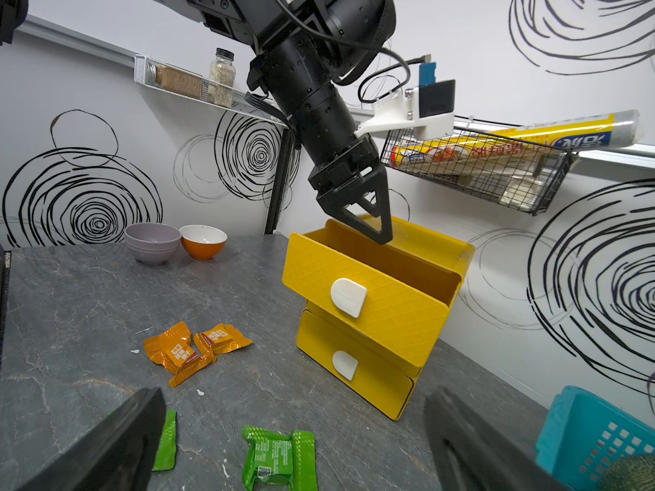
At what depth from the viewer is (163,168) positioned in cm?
69.7

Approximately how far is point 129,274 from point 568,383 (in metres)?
0.858

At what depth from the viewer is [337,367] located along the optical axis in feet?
1.409

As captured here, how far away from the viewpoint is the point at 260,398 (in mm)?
367

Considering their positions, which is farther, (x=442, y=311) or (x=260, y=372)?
(x=260, y=372)

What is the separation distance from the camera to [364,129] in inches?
11.31

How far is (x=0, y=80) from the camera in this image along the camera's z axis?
1.426 ft

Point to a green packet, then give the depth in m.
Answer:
[278, 458], 0.290 m

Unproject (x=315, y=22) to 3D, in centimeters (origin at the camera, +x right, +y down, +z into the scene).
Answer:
(-1.2, -18.6, 24.5)

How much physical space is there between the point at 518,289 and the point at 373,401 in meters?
0.388

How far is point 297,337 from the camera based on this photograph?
0.478 meters

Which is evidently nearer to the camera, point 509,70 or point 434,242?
point 434,242

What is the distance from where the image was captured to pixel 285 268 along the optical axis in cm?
34.6

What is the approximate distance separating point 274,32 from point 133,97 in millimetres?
567

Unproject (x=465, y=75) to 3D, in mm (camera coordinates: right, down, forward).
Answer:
(291, -341, 632)

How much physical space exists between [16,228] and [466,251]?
2.918 feet

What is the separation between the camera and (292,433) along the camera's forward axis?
331 millimetres

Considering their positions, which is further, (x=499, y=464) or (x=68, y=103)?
(x=68, y=103)
